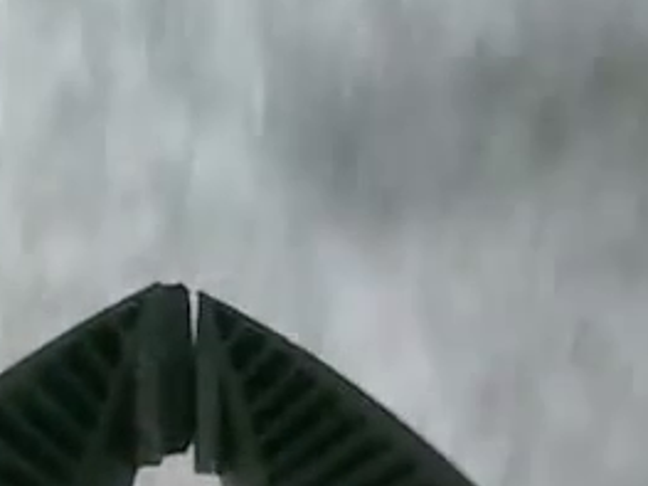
Between the surface at column 402, row 275 and the surface at column 109, row 346, which is at greater depth?
surface at column 402, row 275
The surface at column 454, row 351 is further than the surface at column 240, row 400 by how much? [centimeters]
4.5
How far does the surface at column 454, row 351 sit from the surface at column 87, row 371? [centimeters]
6.0
So how far away from us is the surface at column 230, row 432 in this picture? [centimeters]
11.0
Given the surface at column 87, row 371 and the surface at column 481, row 349, return the one closer to the camera.
surface at column 87, row 371
